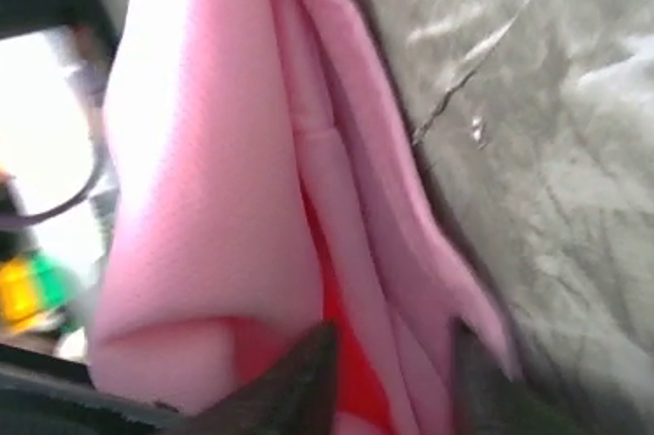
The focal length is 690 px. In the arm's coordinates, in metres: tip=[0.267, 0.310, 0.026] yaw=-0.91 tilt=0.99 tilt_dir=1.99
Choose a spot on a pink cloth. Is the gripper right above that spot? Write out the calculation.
Pink cloth: at (249, 97)
Going straight down, the gripper lands at: (429, 320)
Gap right in the picture ~ -0.034 m
Gap up in the picture ~ 0.046 m
Picture right, in the arm's axes = (cos(yaw), sin(yaw)) = (cos(-0.91), sin(-0.91)) = (0.614, -0.790)
Picture up, in the arm's axes = (-sin(yaw), cos(yaw)) = (0.790, 0.614)
Move = gap right * picture right + gap up * picture up = -0.034 * (0.614, -0.790) + 0.046 * (0.790, 0.614) = (0.015, 0.055) m
Target = tip + move = (0.267, 0.310) + (0.015, 0.055) = (0.282, 0.365) m
Distance to move = sqrt(0.015**2 + 0.055**2) = 0.057 m
Lined up (within 0.02 m)? 0.057 >= 0.02, so no
